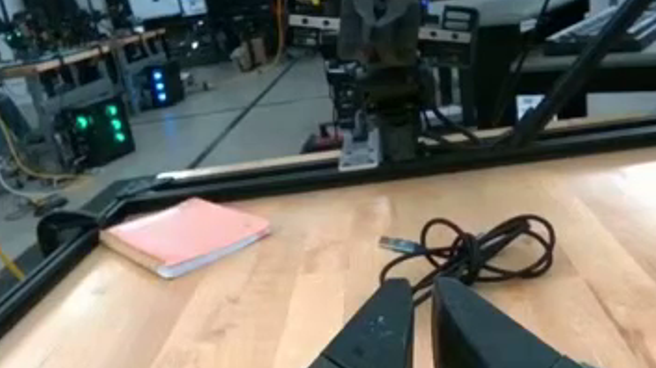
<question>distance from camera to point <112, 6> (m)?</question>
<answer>around 5.492 m</answer>
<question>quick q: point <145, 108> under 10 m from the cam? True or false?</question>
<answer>true</answer>
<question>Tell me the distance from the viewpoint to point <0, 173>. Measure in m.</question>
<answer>around 4.356 m</answer>
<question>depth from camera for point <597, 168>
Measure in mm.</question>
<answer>around 678 mm</answer>
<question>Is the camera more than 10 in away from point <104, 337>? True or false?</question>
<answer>true</answer>
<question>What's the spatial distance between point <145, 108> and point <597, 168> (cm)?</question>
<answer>around 559.5 cm</answer>
